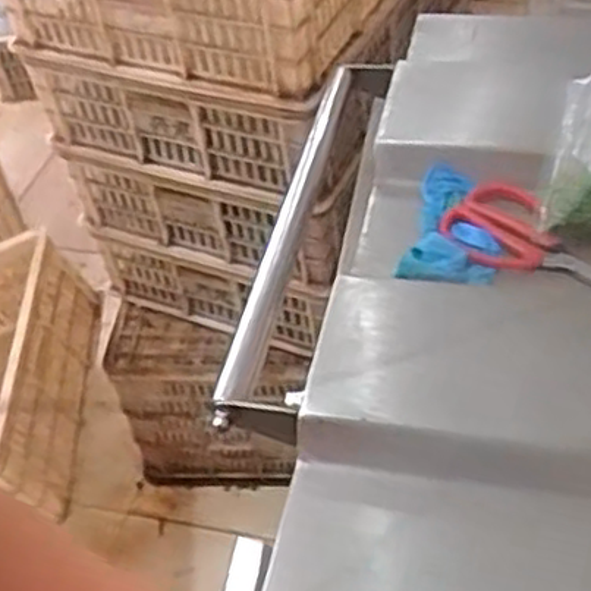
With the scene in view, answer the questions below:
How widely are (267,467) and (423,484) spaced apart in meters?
1.071

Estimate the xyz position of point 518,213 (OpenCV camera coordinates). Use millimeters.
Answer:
(182, -67, 731)

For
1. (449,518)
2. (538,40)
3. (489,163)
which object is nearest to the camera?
(449,518)

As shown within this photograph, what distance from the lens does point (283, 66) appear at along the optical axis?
1071 millimetres

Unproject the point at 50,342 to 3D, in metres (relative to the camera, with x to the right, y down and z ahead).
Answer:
(-0.375, 0.072, 1.409)

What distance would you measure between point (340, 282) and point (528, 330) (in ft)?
0.469

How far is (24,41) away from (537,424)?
977 mm

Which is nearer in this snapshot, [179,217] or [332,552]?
[332,552]

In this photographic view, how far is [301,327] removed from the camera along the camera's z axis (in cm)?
142.3

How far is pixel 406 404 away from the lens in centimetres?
59.4

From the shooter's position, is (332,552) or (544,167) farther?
(544,167)

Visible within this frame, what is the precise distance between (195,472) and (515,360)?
3.942ft

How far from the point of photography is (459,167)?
768mm

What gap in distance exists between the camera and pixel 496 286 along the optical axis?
67.2cm

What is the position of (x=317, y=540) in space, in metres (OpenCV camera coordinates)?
(0.014, 0.153, 0.568)

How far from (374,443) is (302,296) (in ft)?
2.491

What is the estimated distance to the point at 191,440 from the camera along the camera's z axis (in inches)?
63.75

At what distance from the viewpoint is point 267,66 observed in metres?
1.084

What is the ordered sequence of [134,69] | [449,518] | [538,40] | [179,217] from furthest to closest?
[179,217]
[134,69]
[538,40]
[449,518]

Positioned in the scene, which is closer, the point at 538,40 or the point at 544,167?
the point at 544,167

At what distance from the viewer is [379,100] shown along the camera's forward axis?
0.921m

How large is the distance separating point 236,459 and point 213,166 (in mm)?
603

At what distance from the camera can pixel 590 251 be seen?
70.2cm
